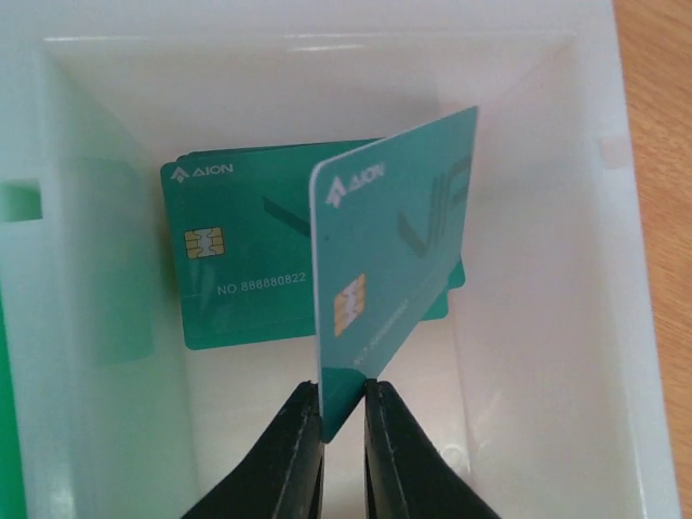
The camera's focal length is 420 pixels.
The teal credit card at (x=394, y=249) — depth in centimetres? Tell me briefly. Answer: Somewhere near 9.3 cm.
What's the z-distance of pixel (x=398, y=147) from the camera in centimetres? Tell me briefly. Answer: It's roughly 8.3 cm from the lens.
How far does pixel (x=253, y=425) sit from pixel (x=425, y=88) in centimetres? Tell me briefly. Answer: Best guess: 12.0 cm.
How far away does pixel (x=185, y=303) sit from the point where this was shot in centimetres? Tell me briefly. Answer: 12.7 cm, roughly.
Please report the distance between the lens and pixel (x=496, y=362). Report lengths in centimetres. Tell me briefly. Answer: Roughly 13.3 cm from the viewpoint.
